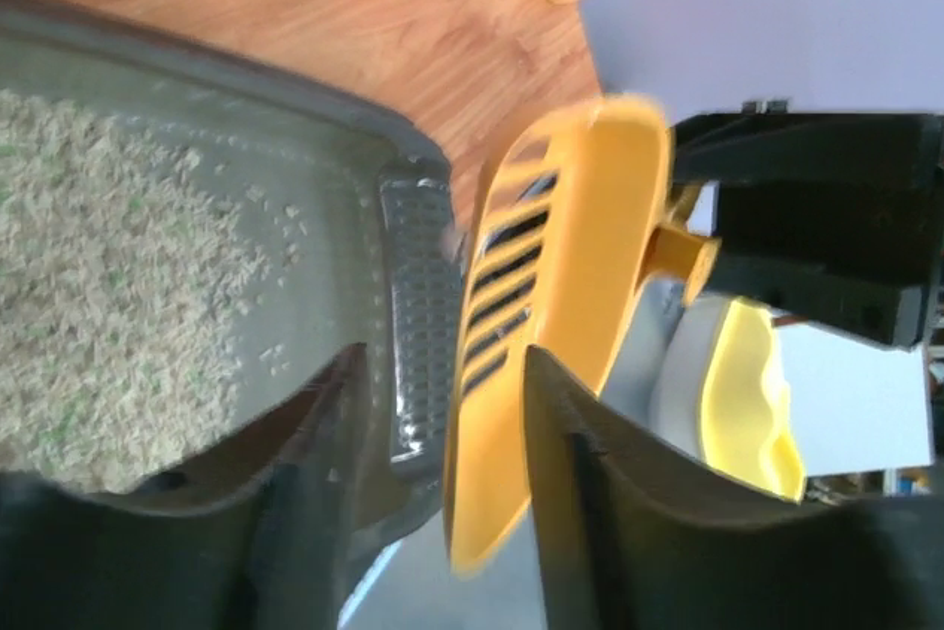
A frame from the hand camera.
Input: Sideways, where's the yellow slotted plastic scoop near x=576, y=235 compared to the fingertips? (Unit: m) Tell me briefly.
Output: It's 0.040 m to the right.
Input: How far ahead of the fingertips, along the approach axis, is the yellow slotted plastic scoop near x=576, y=235? (Unit: m) Tell me briefly.
Output: Estimated 0.056 m.
